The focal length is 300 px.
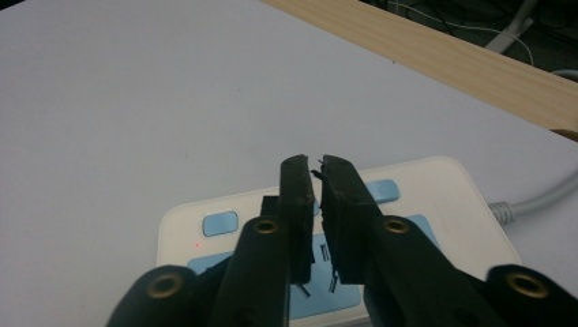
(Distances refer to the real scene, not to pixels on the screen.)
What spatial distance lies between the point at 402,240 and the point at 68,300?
0.186 m

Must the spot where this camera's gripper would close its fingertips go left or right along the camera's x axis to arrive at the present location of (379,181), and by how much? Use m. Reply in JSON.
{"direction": "right", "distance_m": 0.039}

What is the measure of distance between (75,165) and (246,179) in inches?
5.07

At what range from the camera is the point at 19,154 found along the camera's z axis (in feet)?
0.739

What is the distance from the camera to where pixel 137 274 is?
0.168 metres

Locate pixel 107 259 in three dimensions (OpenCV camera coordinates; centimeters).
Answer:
(-10.7, 5.7, 17.4)

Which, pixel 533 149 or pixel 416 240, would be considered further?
pixel 533 149

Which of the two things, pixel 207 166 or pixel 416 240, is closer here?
pixel 416 240

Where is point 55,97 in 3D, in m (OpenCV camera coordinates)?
(-0.206, -0.058, 0.260)

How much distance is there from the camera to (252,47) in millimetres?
283

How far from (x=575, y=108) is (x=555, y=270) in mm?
168

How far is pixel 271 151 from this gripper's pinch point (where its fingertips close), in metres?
0.102

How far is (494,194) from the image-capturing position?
0.182 m

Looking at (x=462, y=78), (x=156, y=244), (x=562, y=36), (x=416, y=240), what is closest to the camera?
(x=416, y=240)

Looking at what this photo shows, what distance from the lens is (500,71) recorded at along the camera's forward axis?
0.895ft

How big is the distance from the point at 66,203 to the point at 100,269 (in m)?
0.059

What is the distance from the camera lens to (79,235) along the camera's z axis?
0.184 meters

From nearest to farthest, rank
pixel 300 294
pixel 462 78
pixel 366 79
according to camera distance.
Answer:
pixel 300 294 → pixel 366 79 → pixel 462 78

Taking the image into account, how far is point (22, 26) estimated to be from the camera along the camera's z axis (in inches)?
13.18

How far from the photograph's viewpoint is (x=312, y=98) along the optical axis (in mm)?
238

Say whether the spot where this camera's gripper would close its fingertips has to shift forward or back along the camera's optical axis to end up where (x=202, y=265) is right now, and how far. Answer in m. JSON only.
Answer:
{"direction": "forward", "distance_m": 0.027}

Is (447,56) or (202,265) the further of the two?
(447,56)

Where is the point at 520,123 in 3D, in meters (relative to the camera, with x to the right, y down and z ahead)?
(0.166, -0.029, 0.211)

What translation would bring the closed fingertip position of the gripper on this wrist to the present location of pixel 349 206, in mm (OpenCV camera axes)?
(6, 4, -39)

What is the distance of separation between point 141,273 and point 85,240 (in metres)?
0.046

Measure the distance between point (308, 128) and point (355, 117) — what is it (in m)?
0.036

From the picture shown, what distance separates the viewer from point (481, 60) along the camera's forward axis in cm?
28.1
